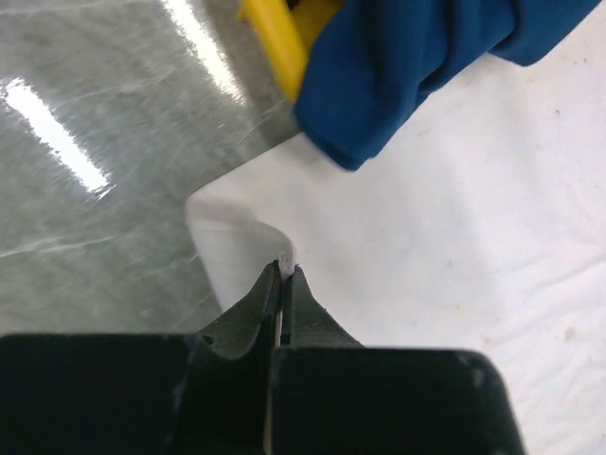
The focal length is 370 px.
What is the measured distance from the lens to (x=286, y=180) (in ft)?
0.698

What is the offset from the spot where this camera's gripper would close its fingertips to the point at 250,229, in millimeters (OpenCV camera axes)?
(-24, -18, 66)

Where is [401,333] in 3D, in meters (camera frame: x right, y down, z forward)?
(0.074, 0.076, 0.274)

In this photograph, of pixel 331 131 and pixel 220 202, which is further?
pixel 220 202

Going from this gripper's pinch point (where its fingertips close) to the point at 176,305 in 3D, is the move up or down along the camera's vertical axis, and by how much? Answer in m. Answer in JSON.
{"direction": "down", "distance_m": 0.027}

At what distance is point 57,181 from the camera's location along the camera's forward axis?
180mm

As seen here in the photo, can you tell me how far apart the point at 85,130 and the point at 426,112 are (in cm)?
18.7

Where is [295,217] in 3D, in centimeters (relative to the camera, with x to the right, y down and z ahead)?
(-0.3, -0.7, 22.1)

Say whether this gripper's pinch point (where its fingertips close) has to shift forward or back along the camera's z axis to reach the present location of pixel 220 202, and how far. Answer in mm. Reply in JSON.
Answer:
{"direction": "forward", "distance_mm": 57}

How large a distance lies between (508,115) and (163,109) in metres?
0.213

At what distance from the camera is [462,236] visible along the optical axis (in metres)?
0.261

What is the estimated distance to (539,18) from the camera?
0.501 feet

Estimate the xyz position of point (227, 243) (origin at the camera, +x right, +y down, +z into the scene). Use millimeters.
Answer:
(-43, 8, 214)

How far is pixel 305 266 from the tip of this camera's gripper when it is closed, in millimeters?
85

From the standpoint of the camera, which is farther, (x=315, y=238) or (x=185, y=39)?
(x=315, y=238)

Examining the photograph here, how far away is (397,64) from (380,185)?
4.03 inches

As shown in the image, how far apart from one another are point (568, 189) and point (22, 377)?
0.335m

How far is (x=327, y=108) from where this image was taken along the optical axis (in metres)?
0.138

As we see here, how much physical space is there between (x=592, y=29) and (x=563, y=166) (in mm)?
88

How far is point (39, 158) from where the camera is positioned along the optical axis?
17.5cm

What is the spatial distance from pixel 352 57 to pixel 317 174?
8.7cm

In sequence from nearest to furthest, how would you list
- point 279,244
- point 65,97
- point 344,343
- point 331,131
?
point 344,343 → point 331,131 → point 65,97 → point 279,244

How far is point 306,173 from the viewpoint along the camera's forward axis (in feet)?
0.705

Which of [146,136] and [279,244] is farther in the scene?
[279,244]

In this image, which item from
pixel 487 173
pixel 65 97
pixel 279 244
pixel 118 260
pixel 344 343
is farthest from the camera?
pixel 487 173

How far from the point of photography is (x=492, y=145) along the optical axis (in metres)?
0.245

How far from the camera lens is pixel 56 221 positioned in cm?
18.6
